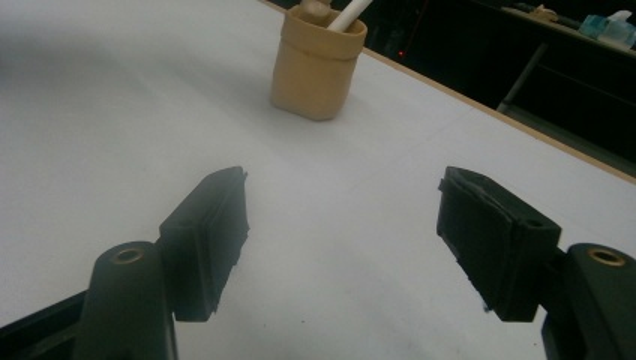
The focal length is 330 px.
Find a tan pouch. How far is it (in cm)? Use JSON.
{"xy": [318, 51], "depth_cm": 24.4}
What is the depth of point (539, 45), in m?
1.368
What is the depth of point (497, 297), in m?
0.076
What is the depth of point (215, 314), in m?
0.134
